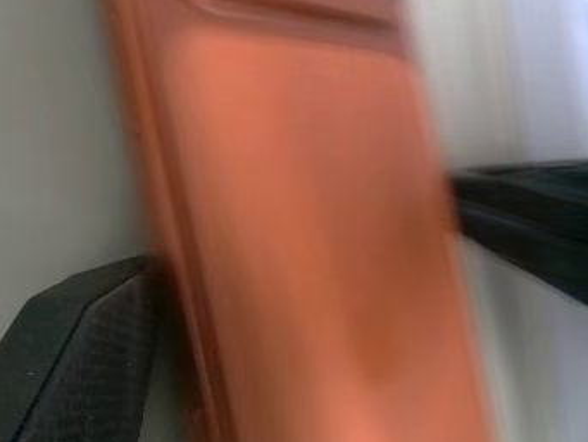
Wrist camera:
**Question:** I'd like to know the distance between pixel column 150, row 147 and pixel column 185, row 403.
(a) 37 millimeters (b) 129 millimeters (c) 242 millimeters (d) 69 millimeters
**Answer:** a

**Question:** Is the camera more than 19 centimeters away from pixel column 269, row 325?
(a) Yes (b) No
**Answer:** b

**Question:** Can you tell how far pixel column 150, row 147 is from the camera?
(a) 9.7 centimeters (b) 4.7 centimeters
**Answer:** a

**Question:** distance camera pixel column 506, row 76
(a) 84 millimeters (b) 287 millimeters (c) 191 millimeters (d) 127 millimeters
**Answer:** c

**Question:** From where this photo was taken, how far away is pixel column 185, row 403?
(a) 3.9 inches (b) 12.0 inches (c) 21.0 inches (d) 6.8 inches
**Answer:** a

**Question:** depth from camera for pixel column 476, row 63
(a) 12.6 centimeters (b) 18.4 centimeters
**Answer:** b

